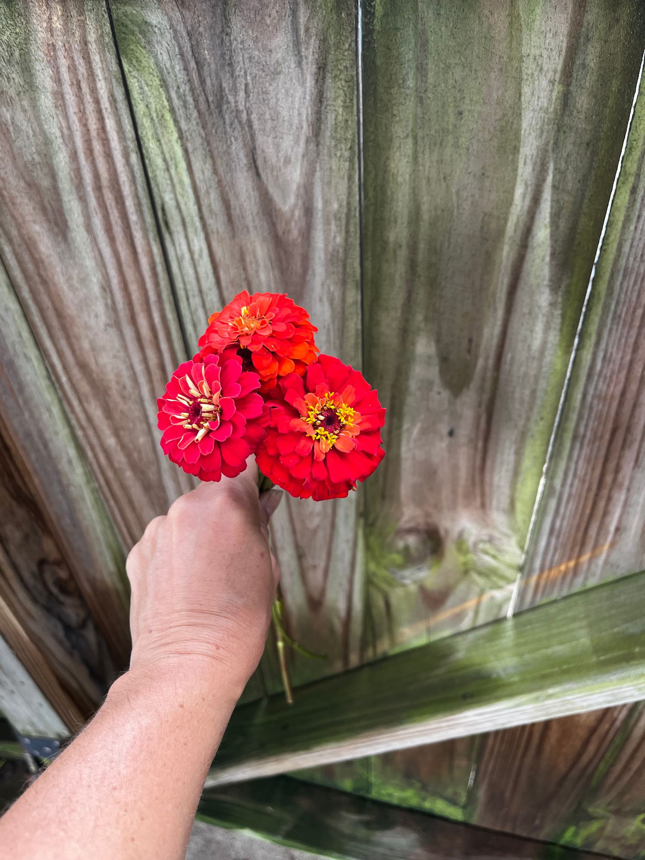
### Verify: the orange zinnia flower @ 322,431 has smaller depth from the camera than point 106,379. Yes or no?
Yes

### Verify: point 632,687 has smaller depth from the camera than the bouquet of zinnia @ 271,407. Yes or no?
No

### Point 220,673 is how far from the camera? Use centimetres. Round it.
Point 220,673 has a depth from the camera of 42cm.

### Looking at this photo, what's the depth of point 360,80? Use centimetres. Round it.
The camera sees point 360,80 at a depth of 43cm.

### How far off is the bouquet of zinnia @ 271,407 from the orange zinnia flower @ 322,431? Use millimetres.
The Euclidean distance from the orange zinnia flower @ 322,431 to the bouquet of zinnia @ 271,407 measures 32mm.

